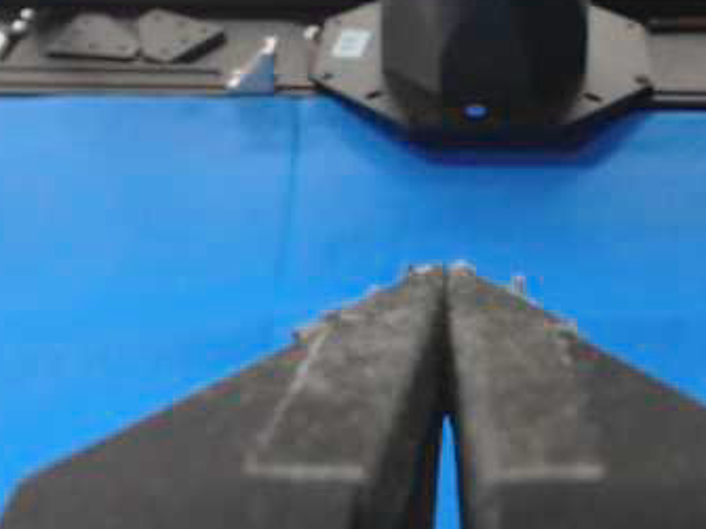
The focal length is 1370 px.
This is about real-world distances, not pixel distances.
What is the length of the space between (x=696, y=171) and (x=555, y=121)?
8.1 centimetres

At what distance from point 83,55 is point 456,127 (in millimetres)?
267

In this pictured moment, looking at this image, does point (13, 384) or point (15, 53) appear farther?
point (15, 53)

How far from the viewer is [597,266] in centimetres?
65.4

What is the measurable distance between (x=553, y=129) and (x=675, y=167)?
0.07 meters

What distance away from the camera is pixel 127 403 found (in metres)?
0.58

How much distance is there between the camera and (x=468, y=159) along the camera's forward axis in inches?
29.39

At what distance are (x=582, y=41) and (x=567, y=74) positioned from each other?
0.071 ft

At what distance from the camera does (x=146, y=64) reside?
2.822 ft

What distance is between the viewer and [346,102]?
2.577 ft

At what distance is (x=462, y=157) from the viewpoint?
0.75 meters

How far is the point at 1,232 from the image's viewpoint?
697mm

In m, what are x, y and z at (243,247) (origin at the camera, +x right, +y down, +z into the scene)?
(-0.053, -0.008, 0.676)

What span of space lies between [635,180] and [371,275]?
165 millimetres

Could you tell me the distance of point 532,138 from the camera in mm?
742

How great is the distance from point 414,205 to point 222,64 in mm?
211

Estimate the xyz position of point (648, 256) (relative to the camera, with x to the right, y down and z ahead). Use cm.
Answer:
(14.4, -0.4, 66.0)

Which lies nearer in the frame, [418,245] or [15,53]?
[418,245]

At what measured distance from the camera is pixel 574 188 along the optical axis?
2.353ft

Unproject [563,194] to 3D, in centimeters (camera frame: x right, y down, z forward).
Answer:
(11.0, -3.6, 71.1)
